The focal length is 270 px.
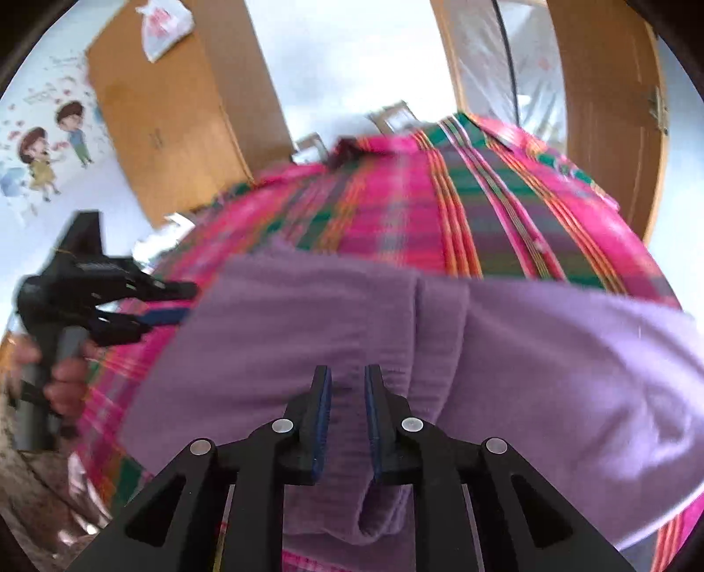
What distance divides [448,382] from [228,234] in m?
0.40

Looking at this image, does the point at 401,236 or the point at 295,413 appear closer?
the point at 295,413

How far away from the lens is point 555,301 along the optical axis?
138 millimetres

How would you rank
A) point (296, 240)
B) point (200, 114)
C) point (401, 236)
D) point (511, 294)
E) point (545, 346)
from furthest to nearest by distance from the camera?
point (200, 114)
point (296, 240)
point (401, 236)
point (511, 294)
point (545, 346)

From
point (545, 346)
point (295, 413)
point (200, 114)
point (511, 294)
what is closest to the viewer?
point (295, 413)

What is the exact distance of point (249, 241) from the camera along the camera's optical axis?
1.163 ft

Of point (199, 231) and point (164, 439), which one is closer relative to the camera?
point (164, 439)

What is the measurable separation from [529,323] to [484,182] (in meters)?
0.27

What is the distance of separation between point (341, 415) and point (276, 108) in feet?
5.24

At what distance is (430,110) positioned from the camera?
1.12m

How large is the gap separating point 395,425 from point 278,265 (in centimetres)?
16.1

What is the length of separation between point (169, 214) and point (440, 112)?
155.7cm

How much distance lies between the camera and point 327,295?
0.17 m

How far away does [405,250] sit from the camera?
245 mm

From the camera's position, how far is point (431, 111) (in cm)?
112.3

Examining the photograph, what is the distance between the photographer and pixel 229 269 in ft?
0.75

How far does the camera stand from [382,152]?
49.4 centimetres

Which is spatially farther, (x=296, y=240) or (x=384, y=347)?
(x=296, y=240)

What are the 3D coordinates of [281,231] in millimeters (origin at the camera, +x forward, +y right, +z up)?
(348, -93, 95)

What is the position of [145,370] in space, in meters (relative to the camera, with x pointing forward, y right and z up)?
(0.219, -0.215, -0.071)

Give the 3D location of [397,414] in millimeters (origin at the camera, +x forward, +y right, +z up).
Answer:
(88, 16, -39)

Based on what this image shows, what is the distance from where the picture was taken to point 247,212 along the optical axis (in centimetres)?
45.0

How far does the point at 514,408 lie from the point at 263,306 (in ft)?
0.56
